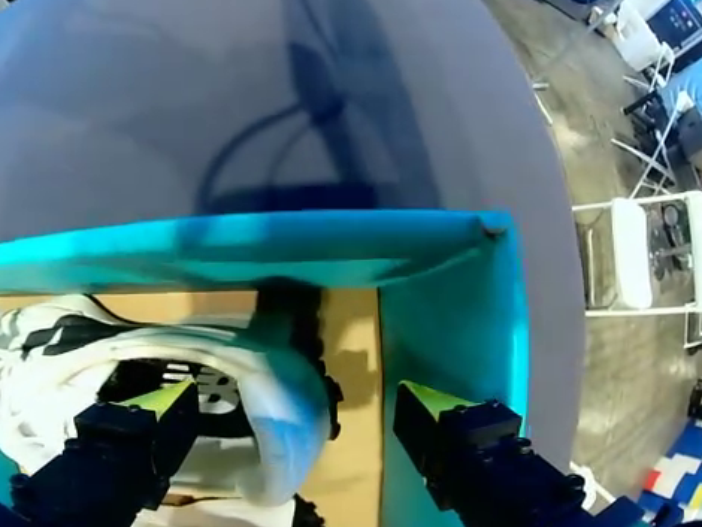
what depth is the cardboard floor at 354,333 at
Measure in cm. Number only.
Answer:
21.0
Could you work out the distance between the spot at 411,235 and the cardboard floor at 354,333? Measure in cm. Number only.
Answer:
13.8
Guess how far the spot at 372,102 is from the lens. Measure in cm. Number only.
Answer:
24.6
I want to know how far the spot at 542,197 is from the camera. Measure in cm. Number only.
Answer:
27.3
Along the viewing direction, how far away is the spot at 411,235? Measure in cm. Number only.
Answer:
8.4
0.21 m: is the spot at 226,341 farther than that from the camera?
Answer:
No
